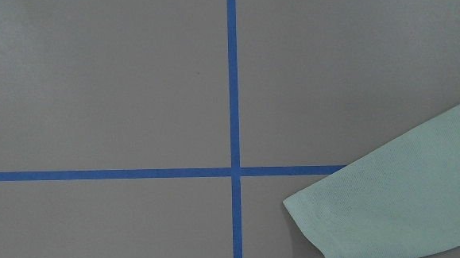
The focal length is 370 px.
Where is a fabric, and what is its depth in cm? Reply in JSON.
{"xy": [388, 206], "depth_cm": 40.1}
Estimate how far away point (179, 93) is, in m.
0.415
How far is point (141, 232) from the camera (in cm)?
40.2
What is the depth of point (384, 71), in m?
0.415
